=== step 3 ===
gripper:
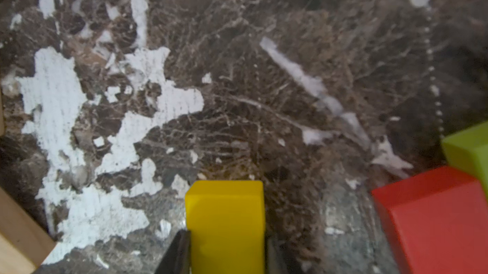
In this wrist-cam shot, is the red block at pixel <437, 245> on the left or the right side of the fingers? Right
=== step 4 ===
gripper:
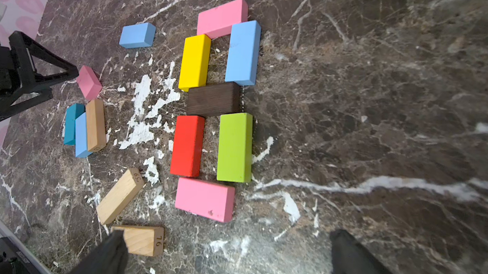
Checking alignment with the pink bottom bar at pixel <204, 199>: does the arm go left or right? Left
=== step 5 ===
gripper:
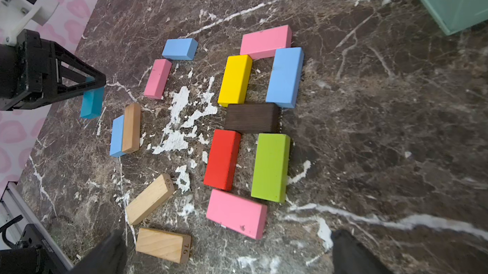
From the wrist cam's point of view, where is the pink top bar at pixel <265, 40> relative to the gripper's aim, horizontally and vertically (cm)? Right: 4.3 cm / up: 3.3 cm
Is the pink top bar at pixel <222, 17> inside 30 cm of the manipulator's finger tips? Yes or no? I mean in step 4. Yes
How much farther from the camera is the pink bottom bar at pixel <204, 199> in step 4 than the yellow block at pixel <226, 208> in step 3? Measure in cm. 14.3 cm
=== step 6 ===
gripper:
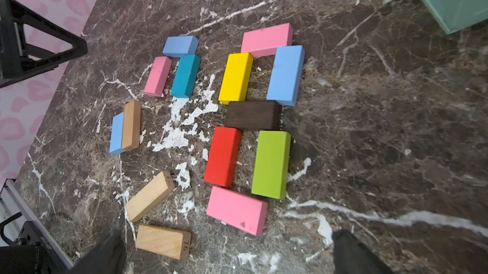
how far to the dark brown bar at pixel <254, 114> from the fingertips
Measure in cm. Around 17.2 cm
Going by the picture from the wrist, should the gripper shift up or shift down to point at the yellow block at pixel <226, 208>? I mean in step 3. Up
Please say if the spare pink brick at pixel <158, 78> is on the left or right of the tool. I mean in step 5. Left
